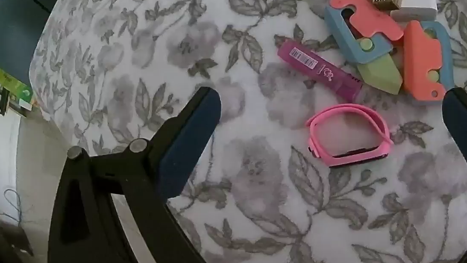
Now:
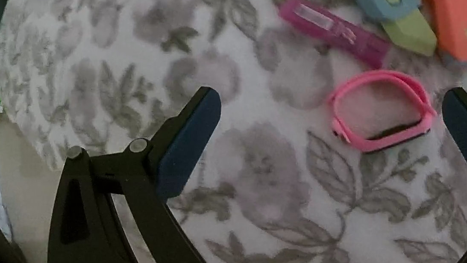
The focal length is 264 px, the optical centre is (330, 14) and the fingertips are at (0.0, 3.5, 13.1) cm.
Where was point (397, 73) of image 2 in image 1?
[363, 107]
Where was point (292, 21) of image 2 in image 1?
[287, 60]
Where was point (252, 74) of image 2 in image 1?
[255, 99]
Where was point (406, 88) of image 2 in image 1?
[369, 120]
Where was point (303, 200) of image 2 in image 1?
[282, 199]
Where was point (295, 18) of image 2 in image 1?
[289, 58]
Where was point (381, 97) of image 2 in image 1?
[352, 125]
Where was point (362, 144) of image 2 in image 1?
[329, 159]
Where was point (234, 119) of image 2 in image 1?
[239, 131]
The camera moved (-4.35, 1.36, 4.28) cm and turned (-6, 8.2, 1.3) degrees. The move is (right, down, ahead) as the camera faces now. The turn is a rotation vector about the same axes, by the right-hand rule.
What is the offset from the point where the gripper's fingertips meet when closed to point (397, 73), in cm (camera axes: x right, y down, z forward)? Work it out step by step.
Match in image 1: (363, 107)
Lens distortion: small
Without the rotation = (363, 107) rotated by (6, -8.2, -1.3) degrees = (326, 76)
Disparity in x = 326 - 397 = -71 px
Pixels from centre = 326 - 330 = -4 px
Depth = (focal length * move right - pixels from centre * move ahead) / disparity = (264 * (-4.35) - (-4) * 4.28) / (-71) = (-1148.4 - (-17.12)) / (-71) = -1131.28 / (-71) = 15.9 cm
Right of the camera: about 4.2 cm
Down from the camera: about 3.7 cm
From the fingertips = (right, down, depth) - fingertips = (4.2, 3.7, 15.9) - (0.0, 3.5, 13.1) = (4.2, 0.2, 2.8) cm
Between the fingers? no
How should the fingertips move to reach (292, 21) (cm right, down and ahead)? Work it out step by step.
Match in image 1: (287, 60)
Lens distortion: small
Without the rotation = (287, 60) rotated by (6, -8.2, -1.3) degrees = (249, 34)
Disparity in x = 249 - 292 = -43 px
Pixels from centre = 249 - 330 = -81 px
Depth = (focal length * move right - pixels from centre * move ahead) / disparity = (264 * (-4.35) - (-81) * 4.28) / (-43) = (-1148.4 - (-346.68)) / (-43) = -801.72 / (-43) = 18.6 cm
Right of the camera = (x - centre x) * depth / focal length = (292 - 330) * 18.6 / 264 = -2.7 cm
Down from the camera = (y - centre y) * depth / focal length = (21 - 14) * 18.6 / 264 = 0.5 cm
From the fingertips = (right, down, depth) - fingertips = (-2.7, 0.5, 18.6) - (0.0, 3.5, 13.1) = (-2.7, -3.0, 5.5) cm
Between the fingers? no
